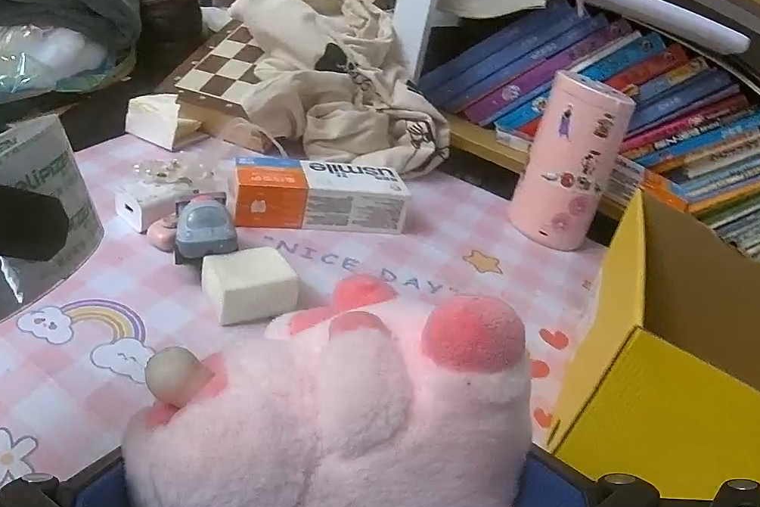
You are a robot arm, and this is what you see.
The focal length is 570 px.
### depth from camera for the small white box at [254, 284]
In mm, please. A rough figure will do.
Around 351 mm.

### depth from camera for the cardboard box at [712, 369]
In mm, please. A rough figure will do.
Around 208 mm.

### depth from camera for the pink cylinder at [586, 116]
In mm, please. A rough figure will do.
Around 452 mm.

